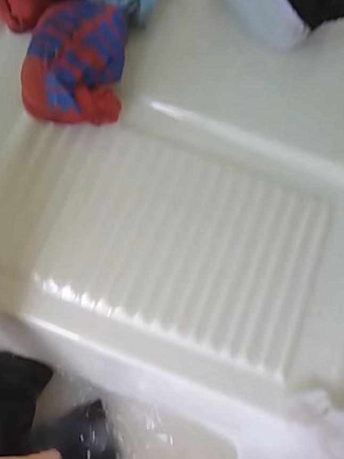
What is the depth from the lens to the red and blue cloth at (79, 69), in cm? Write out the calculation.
Opposite edges: (75, 0), (75, 124)
True span across the line of sight ≈ 12.9 cm
Span in the image = 124 - 0 = 124 px
Focal length ≈ 430 px
Depth = focal length · true span / span in the image = 430 · 12.9 / 124 = 44.7 cm
